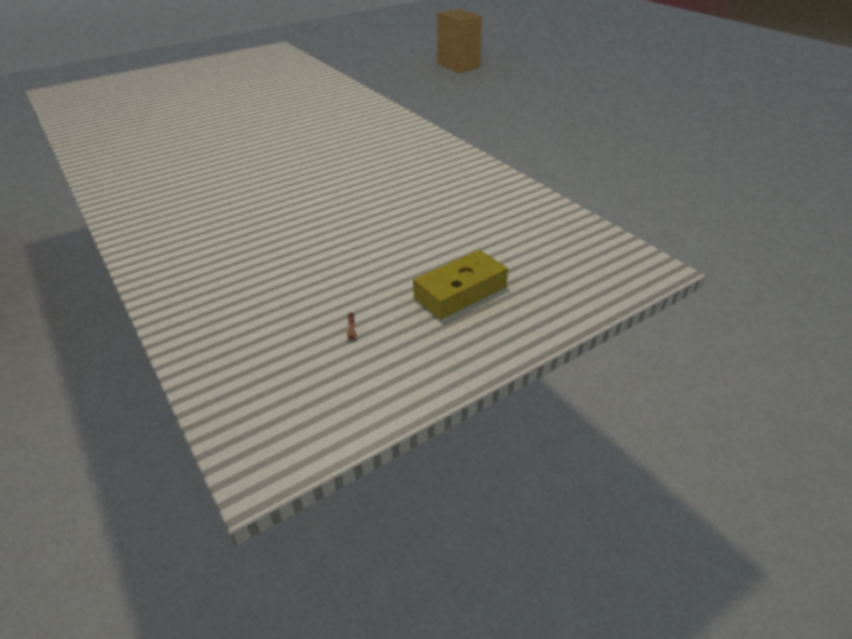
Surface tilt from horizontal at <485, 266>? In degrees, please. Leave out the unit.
0
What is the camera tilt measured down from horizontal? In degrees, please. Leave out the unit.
40
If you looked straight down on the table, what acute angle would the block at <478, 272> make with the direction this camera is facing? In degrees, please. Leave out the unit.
54
